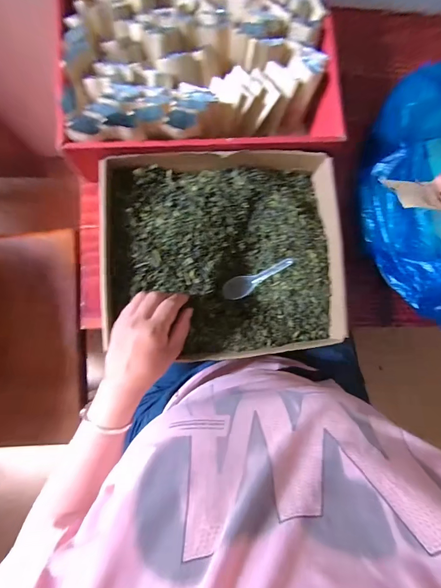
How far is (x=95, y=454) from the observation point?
35.0 cm

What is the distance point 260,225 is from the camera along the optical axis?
1.578ft

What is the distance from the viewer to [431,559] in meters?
0.179

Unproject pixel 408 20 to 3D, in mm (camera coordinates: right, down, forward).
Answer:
(499, -724, 815)

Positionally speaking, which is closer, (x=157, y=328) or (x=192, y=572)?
(x=192, y=572)

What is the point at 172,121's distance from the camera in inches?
16.11

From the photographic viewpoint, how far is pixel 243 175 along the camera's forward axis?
0.464 m

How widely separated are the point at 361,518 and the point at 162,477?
0.142m

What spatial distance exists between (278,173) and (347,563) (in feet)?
1.533

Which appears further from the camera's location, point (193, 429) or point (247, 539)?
point (193, 429)

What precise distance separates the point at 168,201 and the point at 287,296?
226 millimetres

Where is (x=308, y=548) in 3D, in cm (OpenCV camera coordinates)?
(5.3, 15.3, 18.5)

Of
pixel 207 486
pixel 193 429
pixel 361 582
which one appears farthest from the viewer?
pixel 193 429

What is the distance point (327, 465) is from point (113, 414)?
0.239 metres

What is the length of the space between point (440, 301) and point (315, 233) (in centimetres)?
19.5

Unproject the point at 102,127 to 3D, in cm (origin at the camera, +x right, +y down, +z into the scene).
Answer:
(-14.8, -20.9, 38.7)

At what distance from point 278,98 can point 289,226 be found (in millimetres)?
188

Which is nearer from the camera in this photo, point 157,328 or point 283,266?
point 157,328

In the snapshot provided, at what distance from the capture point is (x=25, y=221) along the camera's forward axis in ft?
4.271

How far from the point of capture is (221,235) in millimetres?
460

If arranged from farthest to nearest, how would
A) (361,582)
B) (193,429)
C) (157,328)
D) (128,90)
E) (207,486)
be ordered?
(128,90)
(157,328)
(193,429)
(207,486)
(361,582)

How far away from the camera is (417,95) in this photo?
0.433 metres

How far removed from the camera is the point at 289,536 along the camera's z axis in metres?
0.190
